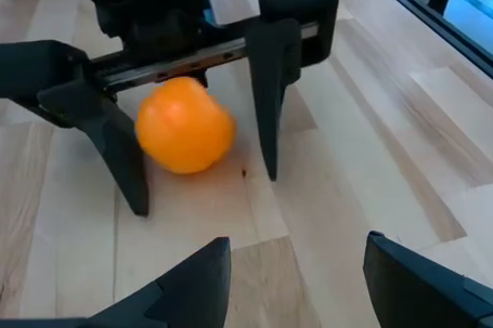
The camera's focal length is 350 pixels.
(1) Estimate how far the orange fruit @ (185, 125) sits to the left or right of the gripper tips.
Solution: left 0.050 m
(2) How far forward of the tool tip is the orange fruit @ (185, 125), along the tool axis?
Solution: about 0.084 m
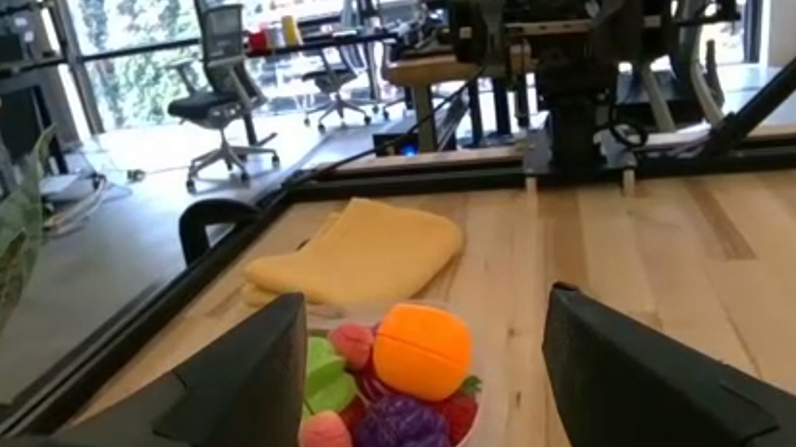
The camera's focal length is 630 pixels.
(3) Estimate how far the red toy strawberry @ (457, 407) sits to the left or right of the gripper tips.
Solution: right 0.039 m
(4) How far forward of the tool tip is the red toy strawberry @ (457, 407), along the tool axis?
Solution: about 0.177 m
